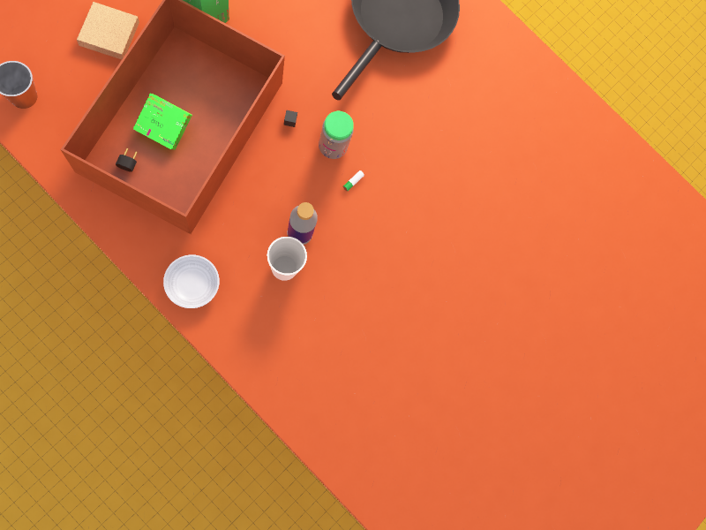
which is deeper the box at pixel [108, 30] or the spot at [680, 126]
That would be the spot at [680, 126].
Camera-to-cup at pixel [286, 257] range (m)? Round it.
Close to 1.5 meters.
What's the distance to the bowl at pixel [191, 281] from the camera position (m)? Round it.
1.5 meters from the camera.
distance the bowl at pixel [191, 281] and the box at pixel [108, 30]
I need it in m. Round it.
I get 0.5 meters.
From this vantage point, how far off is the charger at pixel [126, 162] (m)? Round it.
Estimated at 1.5 meters.
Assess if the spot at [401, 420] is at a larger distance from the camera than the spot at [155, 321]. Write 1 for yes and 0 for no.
0
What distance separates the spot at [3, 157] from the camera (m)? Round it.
Close to 2.2 meters.
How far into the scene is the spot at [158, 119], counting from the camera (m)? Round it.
Its depth is about 1.5 meters.
